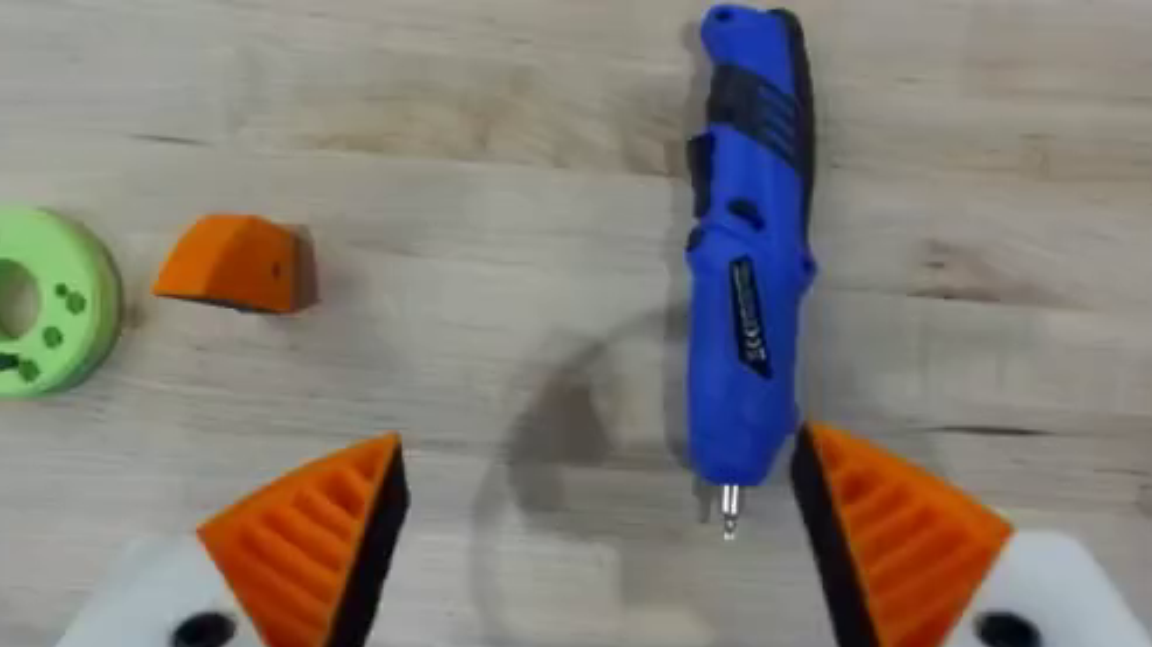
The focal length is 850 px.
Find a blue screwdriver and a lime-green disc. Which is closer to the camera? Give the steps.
Blue screwdriver: at (748, 258), depth ≈ 35.4 cm
Lime-green disc: at (5, 241), depth ≈ 39.2 cm
Depths: 35.4 < 39.2
Answer: blue screwdriver
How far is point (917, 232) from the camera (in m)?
0.393
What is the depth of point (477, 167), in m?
0.401
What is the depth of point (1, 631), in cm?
42.0
